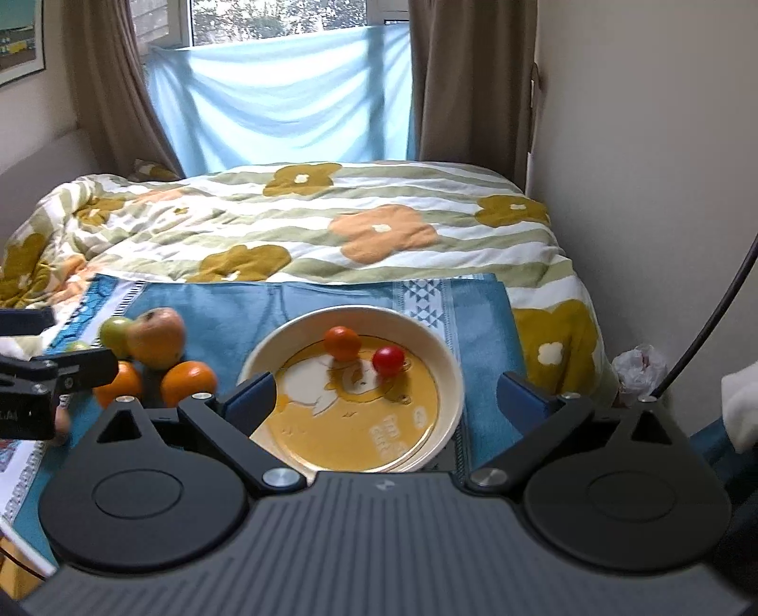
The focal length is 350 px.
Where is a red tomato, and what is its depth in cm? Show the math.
Position in the image: (388, 360)
Endpoints: (372, 361), (404, 361)
Size in pixels = 404 - 372 = 32 px
Physical size ~ 3.1 cm
Distance from the camera = focal length * physical size / size in pixels = 350 * 3.1 / 32 = 33.9 cm
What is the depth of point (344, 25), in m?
1.257
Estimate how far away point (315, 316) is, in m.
0.374
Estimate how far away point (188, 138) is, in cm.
151.3
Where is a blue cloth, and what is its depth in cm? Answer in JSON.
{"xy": [322, 95], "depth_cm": 144.0}
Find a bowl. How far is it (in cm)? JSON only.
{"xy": [385, 323], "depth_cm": 37.6}
